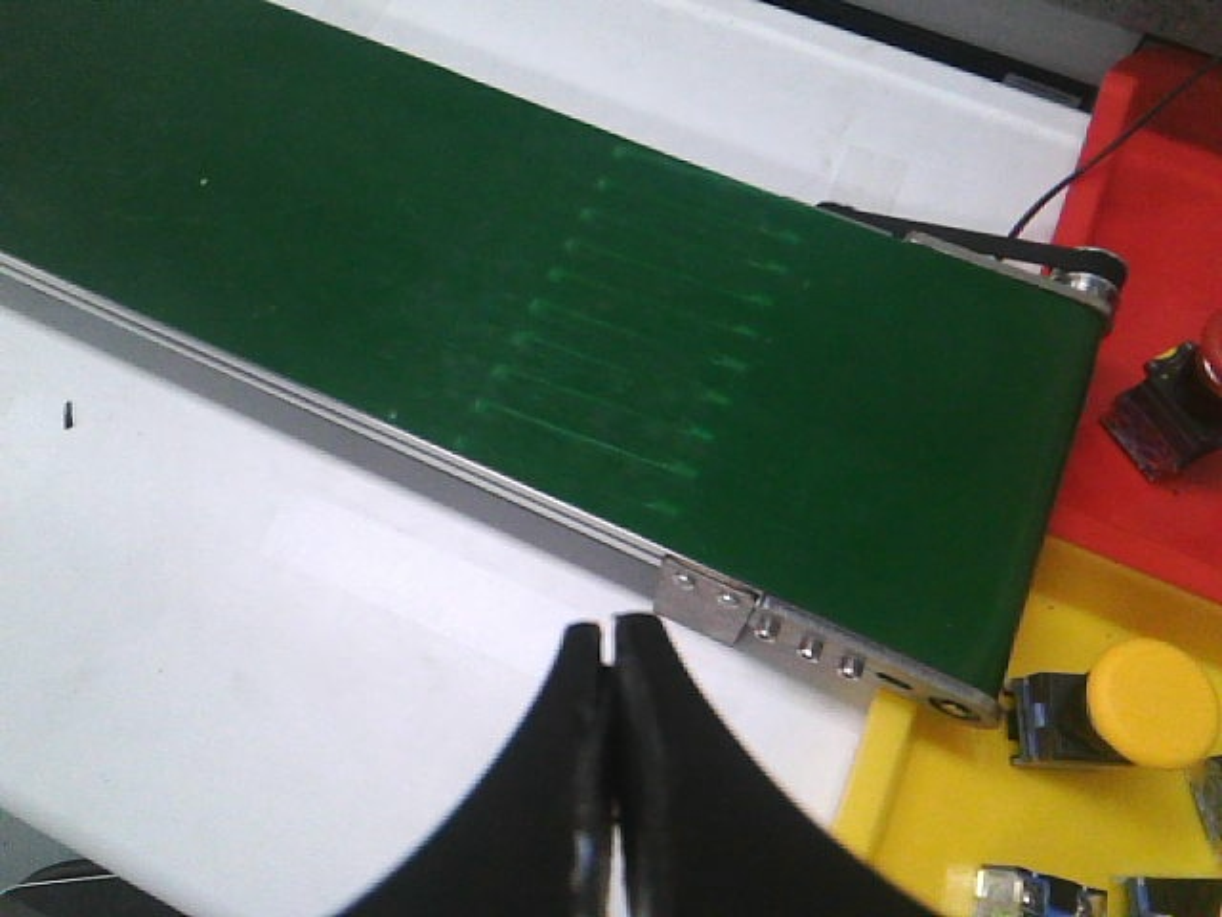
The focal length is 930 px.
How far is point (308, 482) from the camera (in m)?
0.391
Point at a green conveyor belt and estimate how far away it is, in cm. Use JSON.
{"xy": [821, 405], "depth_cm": 32.4}
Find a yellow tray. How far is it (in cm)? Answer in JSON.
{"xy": [936, 807], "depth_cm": 33.7}
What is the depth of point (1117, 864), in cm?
33.0
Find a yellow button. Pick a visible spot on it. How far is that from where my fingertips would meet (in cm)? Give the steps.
Where the fingertips would meet: at (622, 692), depth ≈ 11.7 cm
Yellow button: at (1152, 702), depth ≈ 27.6 cm
Forward = object depth − fingertip depth = 27.6 − 11.7 = 15.9 cm
Right of the fingertips ≈ 15.6 cm
Down from the fingertips ≈ 4.5 cm
Total distance = √(forward² + right² + down²) = √(15.9² + 15.6² + 4.5²) = 22.7 cm
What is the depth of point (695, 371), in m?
0.329
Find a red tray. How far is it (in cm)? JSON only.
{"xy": [1148, 205], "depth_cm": 44.2}
